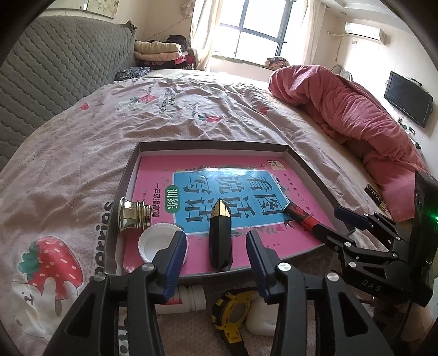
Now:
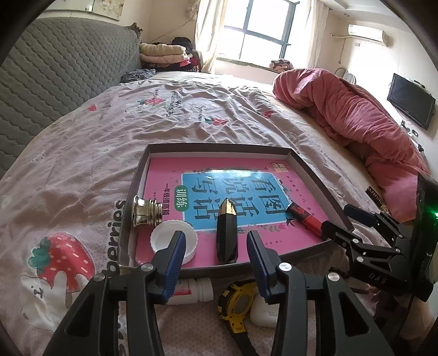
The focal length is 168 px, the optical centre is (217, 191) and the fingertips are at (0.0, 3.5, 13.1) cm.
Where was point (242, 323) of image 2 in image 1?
[238, 332]
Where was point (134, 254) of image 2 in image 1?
[122, 260]
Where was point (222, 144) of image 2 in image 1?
[216, 141]
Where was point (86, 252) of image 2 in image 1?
[74, 258]
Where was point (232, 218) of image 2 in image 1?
[225, 220]
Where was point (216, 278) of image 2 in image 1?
[208, 286]
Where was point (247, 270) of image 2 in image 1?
[242, 277]
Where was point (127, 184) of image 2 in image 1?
[117, 185]
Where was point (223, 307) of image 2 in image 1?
[217, 317]
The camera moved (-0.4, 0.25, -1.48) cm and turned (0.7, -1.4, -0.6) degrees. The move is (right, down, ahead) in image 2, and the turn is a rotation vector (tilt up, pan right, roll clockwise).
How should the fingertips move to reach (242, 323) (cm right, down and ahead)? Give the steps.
Same point in image 1: (238, 332)
Lens distortion: too large to triangulate
Estimated depth ≈ 13.2 cm
Right of the camera ≈ 2.5 cm
Down from the camera ≈ 13.5 cm
Offset = (right, down, depth) - fingertips = (2.5, 13.5, 13.2) - (0.0, 3.5, 13.1) = (2.5, 10.0, 0.1) cm
If I closed now, would that point be between the fingertips? no
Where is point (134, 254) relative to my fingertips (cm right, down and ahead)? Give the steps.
Same point in image 1: (122, 260)
Lens distortion: too large to triangulate
Estimated depth ≈ 15.7 cm
Right of the camera ≈ -9.0 cm
Down from the camera ≈ 6.8 cm
Offset = (right, down, depth) - fingertips = (-9.0, 6.8, 15.7) - (0.0, 3.5, 13.1) = (-9.0, 3.3, 2.6) cm
If I closed now, would that point be between the fingertips? no
